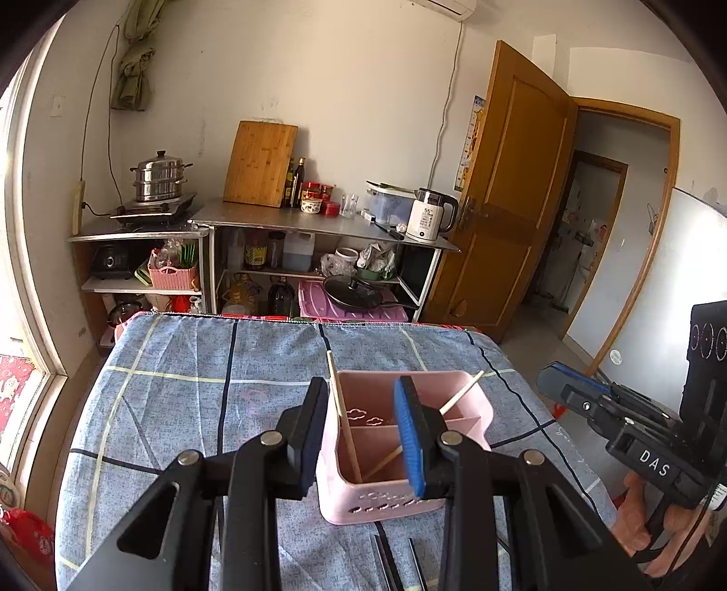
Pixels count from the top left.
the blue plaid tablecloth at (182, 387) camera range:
33 cm
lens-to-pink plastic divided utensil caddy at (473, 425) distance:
24 cm
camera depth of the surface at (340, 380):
24 cm
